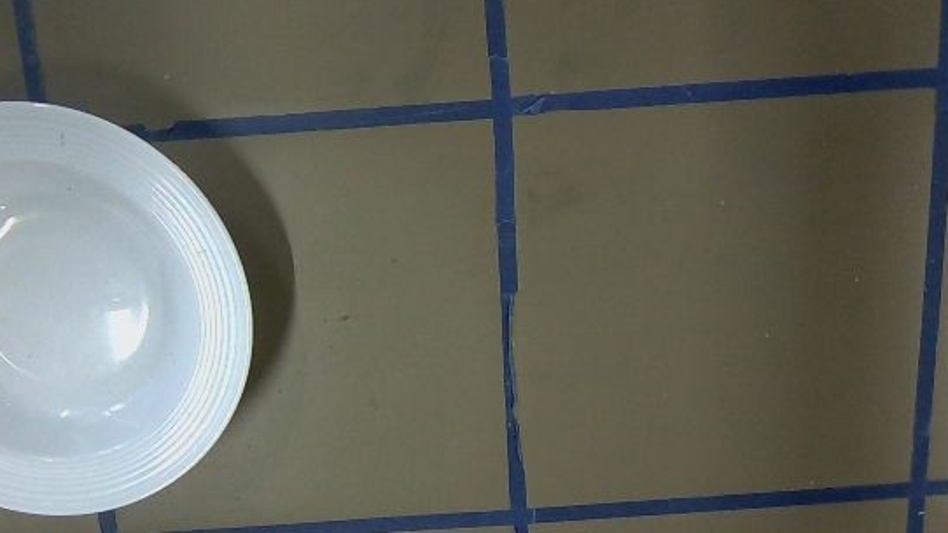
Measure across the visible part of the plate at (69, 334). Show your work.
Physical size ≈ 22.0 cm
Edge pixels: (68, 109), (68, 512)
Size in pixels = 512 - 109 = 403 px
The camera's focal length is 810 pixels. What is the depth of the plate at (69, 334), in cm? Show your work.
Depth = focal length · physical size / size in pixels = 810 · 22.0 / 403 = 44.2 cm
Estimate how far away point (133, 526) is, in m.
0.486
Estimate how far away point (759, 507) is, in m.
0.485
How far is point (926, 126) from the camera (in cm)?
43.6
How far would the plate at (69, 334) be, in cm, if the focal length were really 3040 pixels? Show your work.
Depth = focal length · physical size / size in pixels = 3040 · 22.0 / 403 = 166.0 cm
